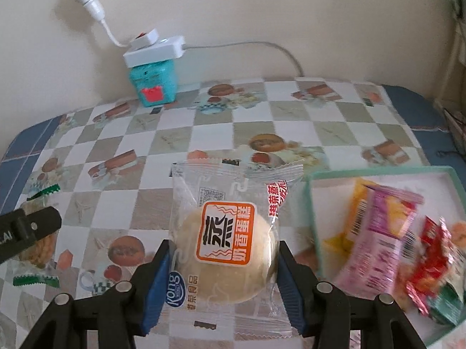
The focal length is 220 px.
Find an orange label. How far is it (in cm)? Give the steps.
Position in the image: (226, 230)
Edges: (222, 263), (229, 202)
Size in the image = √((229 − 222)² + (263 − 202)²) = 61 px
Actual size ≈ 2.9 cm
Depth = focal length × actual size ÷ size in the image = 220 × 2.9 ÷ 61 = 10.5 cm
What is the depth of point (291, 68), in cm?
41.0
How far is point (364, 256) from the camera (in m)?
0.145
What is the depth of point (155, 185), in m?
0.294
